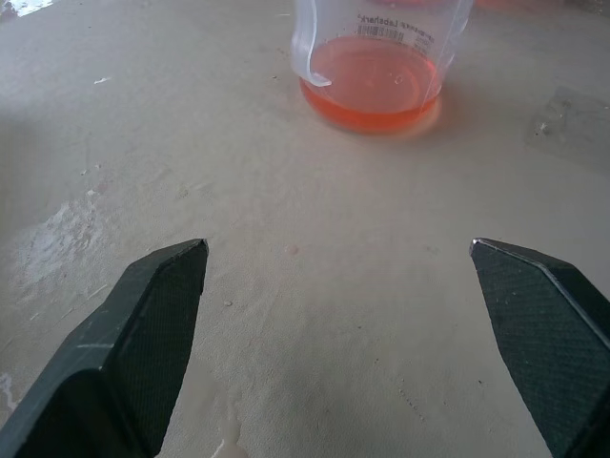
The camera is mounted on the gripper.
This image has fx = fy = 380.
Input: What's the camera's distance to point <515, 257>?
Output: 8.3 cm
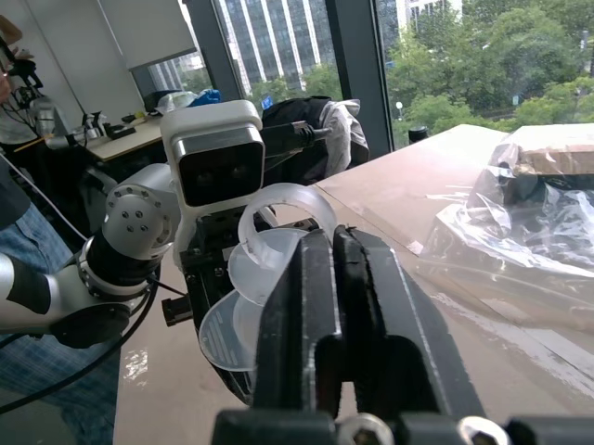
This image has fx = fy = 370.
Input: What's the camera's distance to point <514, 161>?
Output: 40.5 cm
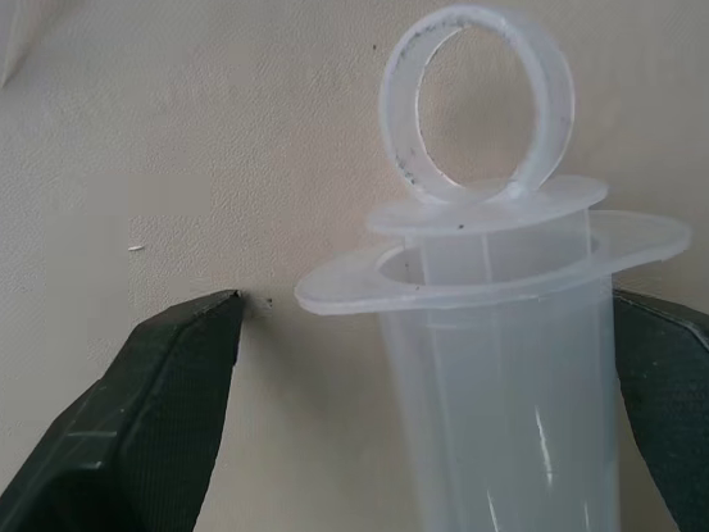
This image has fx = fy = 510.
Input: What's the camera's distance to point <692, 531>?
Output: 6.7 cm
